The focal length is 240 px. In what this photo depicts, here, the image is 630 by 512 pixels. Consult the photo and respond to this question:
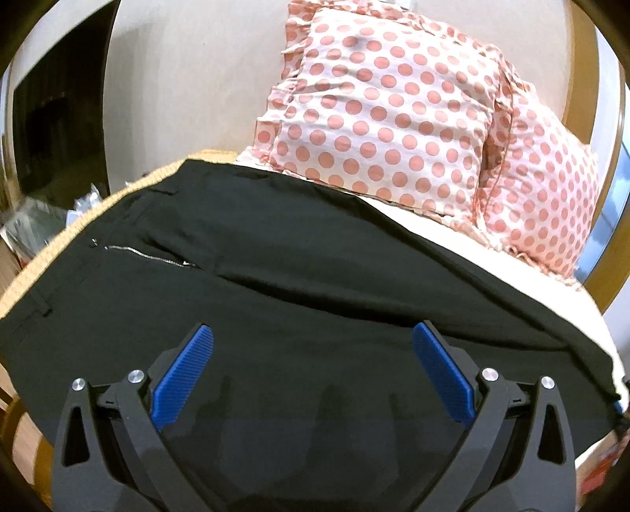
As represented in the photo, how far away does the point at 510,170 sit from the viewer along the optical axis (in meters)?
0.370

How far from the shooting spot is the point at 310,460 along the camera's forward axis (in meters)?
0.099

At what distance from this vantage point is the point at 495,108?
0.337 meters

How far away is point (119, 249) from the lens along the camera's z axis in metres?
0.187

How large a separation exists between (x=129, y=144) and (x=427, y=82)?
2.806 ft

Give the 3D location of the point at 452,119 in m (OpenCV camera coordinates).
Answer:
(0.253, -0.253, 0.336)

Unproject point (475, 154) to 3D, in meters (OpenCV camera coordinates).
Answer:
(0.316, -0.203, 0.367)

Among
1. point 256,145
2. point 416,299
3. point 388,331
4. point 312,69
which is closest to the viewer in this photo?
point 388,331

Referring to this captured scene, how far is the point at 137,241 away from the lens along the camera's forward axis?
0.664ft

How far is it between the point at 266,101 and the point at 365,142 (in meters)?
0.240

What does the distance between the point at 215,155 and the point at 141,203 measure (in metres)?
0.268

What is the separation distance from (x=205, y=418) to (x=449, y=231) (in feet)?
1.438

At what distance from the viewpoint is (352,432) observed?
117mm

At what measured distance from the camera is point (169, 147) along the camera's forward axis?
564mm

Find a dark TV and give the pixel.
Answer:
[51, 133]

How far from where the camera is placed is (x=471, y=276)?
10.02 inches

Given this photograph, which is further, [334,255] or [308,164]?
[308,164]

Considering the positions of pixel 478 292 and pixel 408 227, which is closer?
pixel 478 292
